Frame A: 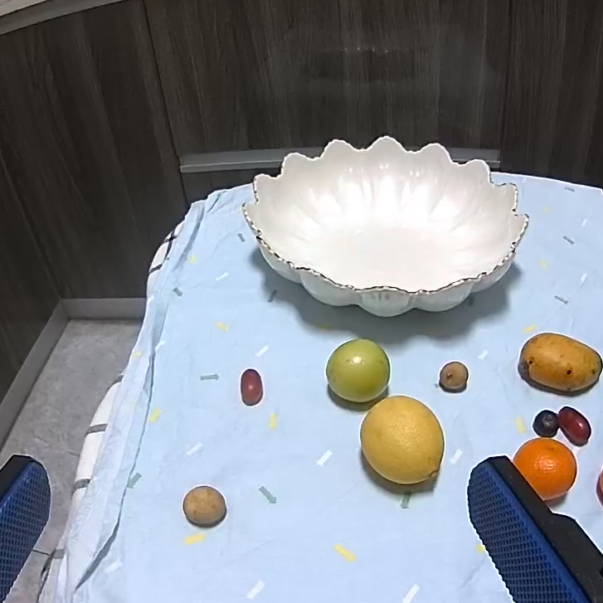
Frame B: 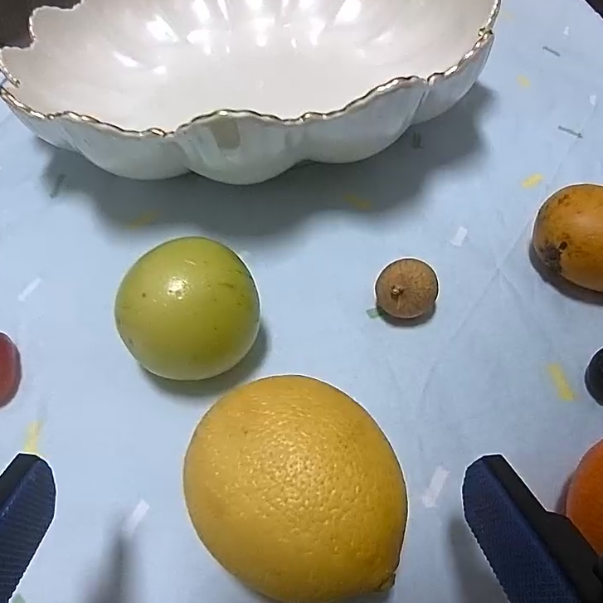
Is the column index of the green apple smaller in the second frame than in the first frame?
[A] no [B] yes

B

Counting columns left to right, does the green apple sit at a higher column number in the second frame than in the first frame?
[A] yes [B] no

B

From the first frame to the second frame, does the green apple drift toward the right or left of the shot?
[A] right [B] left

B

